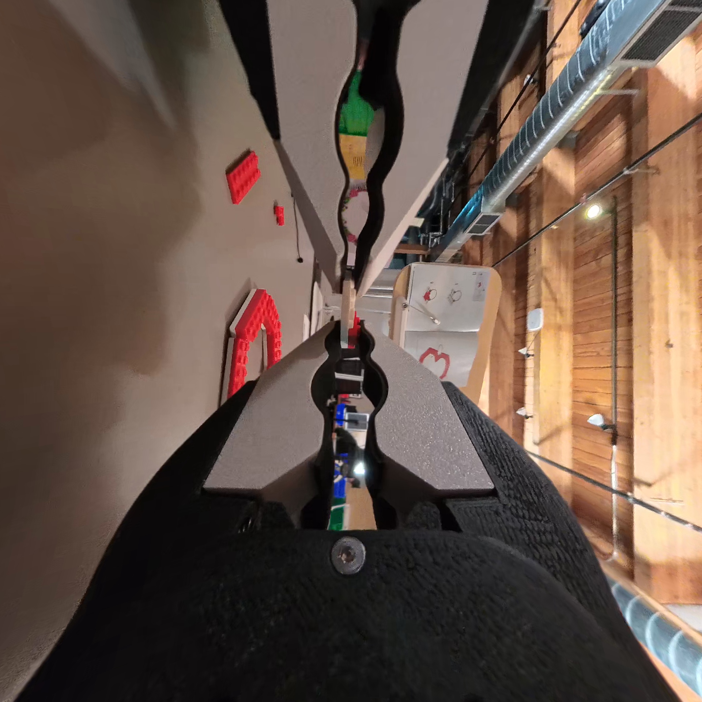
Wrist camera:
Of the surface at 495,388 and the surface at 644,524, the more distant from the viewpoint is the surface at 495,388.
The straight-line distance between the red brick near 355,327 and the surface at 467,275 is 0.50 metres.
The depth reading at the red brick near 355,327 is 0.13 metres.
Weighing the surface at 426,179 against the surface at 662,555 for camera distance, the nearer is the surface at 426,179.
